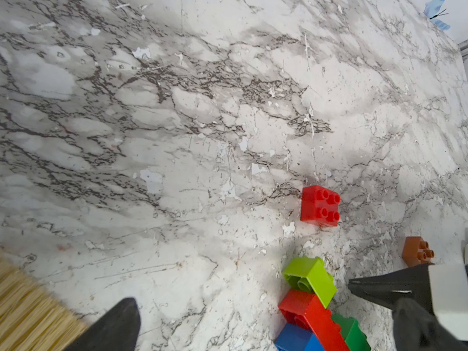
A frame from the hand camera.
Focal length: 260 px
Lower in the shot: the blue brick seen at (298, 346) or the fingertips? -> In the shot, the blue brick seen at (298, 346) appears lower than the fingertips.
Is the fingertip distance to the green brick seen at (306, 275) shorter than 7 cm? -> nope
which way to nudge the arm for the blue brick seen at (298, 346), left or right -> Pretty sure it's right.
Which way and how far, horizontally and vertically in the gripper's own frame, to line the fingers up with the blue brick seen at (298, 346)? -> The alignment correction needed for the blue brick seen at (298, 346) in the gripper's frame is 2.5 cm to the right and 11.4 cm down.
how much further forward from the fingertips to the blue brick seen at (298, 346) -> 5.2 cm along the approach axis.
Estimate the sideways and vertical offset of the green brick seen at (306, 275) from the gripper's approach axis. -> You'd move 3.2 cm to the right and 7.7 cm down.
